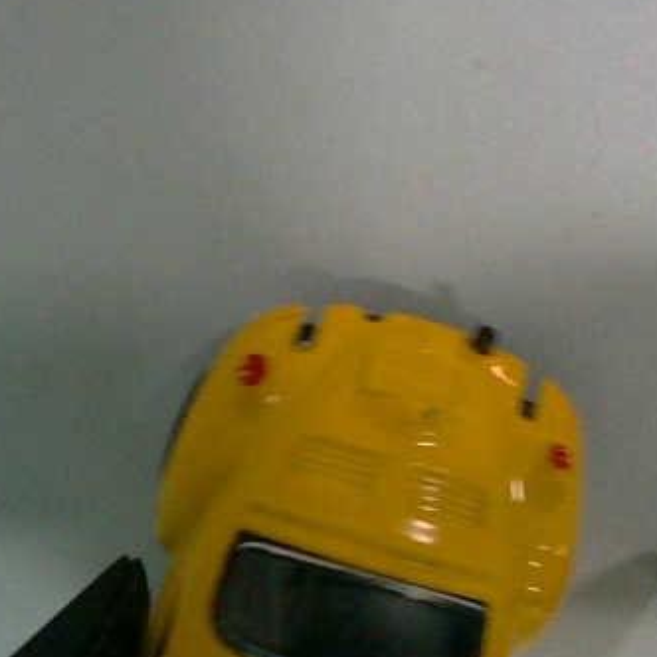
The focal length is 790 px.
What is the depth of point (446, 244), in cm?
9.1
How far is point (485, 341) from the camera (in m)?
0.09
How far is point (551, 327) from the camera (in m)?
0.09
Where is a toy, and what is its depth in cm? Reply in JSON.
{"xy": [369, 515], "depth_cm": 7.7}
